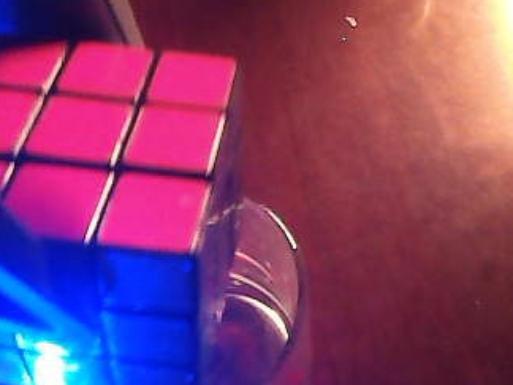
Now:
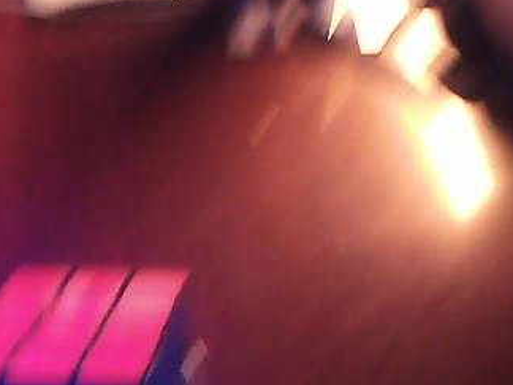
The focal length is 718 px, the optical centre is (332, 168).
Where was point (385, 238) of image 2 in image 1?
[485, 148]
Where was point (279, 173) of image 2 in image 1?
[368, 76]
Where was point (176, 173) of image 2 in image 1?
[257, 75]
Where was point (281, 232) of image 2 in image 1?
[369, 139]
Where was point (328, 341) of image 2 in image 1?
[420, 257]
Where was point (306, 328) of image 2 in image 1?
[396, 242]
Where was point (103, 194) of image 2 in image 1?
hidden
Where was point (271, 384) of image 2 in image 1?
[358, 299]
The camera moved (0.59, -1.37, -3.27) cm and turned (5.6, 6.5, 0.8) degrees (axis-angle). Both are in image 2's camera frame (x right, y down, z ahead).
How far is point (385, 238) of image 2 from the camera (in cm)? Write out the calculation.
In image 1: (485, 148)
Lens distortion: small
Without the rotation = (485, 148) rotated by (-5.6, -6.5, -0.8) degrees = (402, 217)
Parallax in y = 217 − 238 = -21 px
Pixels from centre = 217 − 168 = 49 px
Depth = (focal length × move down − pixels from centre × move ahead) ÷ parallax = (718 × (-1.37) − 49 × (-3.27)) ÷ (-21) = (-983.66 − (-160.23)) ÷ (-21) = -823.43 ÷ (-21) = 39.2 cm
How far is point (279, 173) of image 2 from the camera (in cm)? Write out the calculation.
In image 1: (368, 76)
Lens distortion: small
Without the rotation = (368, 76) rotated by (-5.6, -6.5, -0.8) degrees = (286, 147)
Parallax in y = 147 − 173 = -26 px
Pixels from centre = 147 − 168 = -21 px
Depth = (focal length × move down − pixels from centre × move ahead) ÷ parallax = (718 × (-1.37) − (-21) × (-3.27)) ÷ (-26) = (-983.66 − 68.67) ÷ (-26) = -1052.33 ÷ (-26) = 40.5 cm
